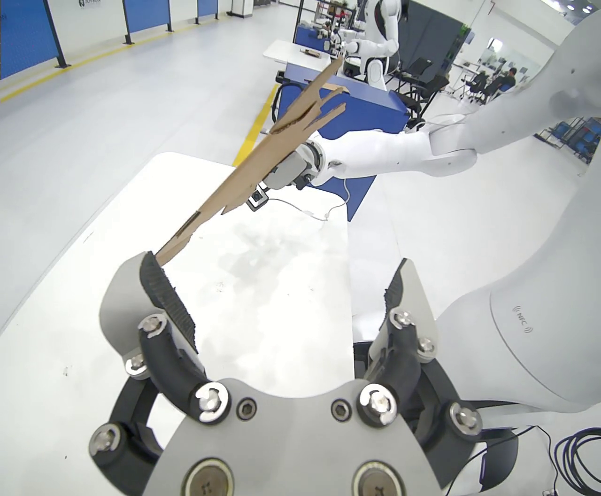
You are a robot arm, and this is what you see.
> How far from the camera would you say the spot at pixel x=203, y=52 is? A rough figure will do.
3.45m.
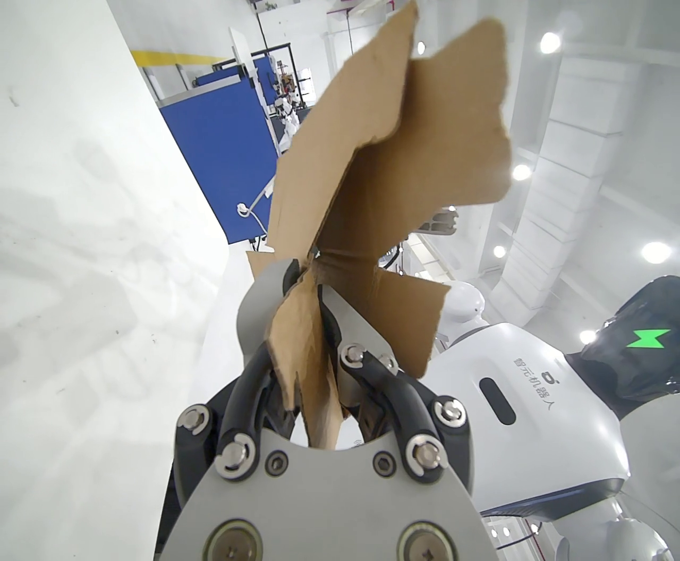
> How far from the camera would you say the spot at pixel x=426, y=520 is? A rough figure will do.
0.05m.
